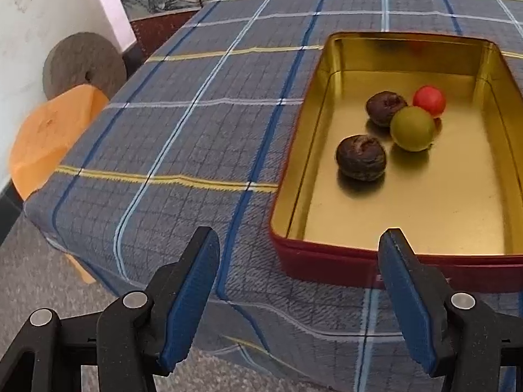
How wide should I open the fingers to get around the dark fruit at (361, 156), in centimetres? around 3.8 centimetres
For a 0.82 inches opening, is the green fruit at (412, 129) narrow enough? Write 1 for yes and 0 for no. 0
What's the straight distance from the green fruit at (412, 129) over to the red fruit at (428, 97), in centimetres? around 4.6 centimetres
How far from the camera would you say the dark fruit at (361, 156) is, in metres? around 0.241 metres
